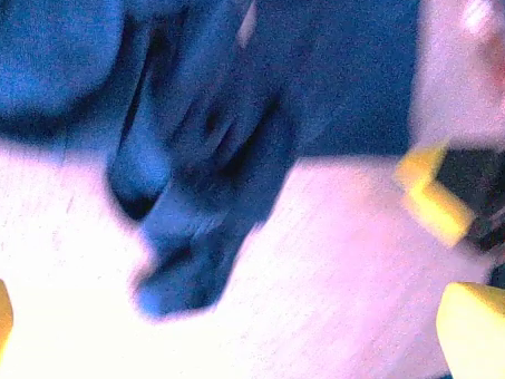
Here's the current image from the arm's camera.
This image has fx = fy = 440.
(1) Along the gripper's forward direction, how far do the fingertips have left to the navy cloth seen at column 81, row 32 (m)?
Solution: 0.109 meters
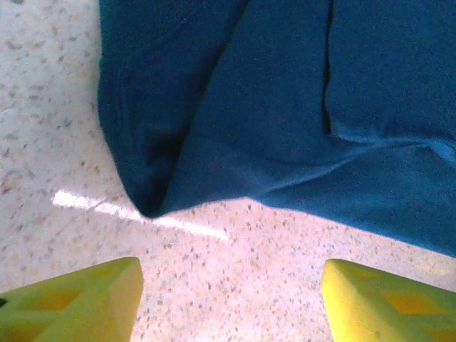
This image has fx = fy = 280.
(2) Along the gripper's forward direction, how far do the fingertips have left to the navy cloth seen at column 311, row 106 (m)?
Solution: 0.085 meters
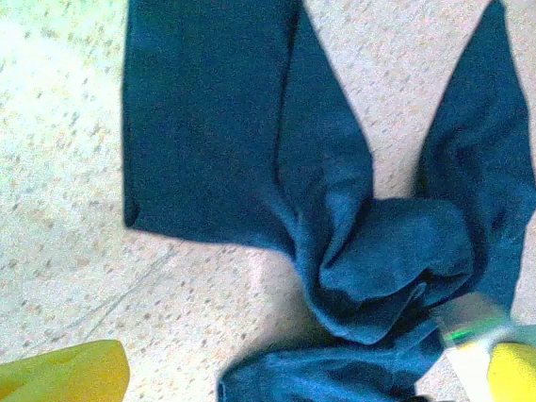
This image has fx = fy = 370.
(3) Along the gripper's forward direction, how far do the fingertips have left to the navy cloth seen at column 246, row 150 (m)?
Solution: 0.155 meters
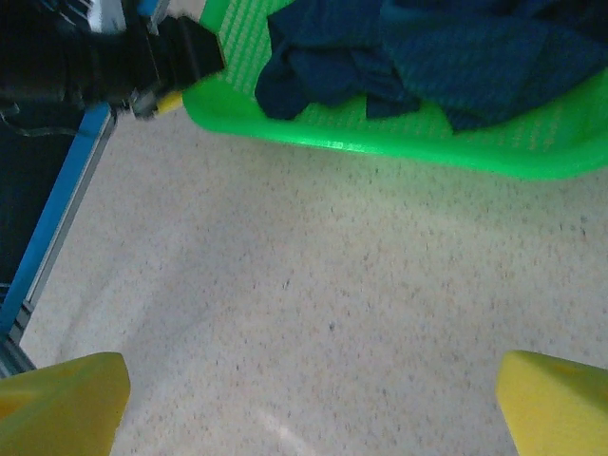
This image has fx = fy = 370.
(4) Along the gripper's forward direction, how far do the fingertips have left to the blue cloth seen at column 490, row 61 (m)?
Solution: 0.225 meters
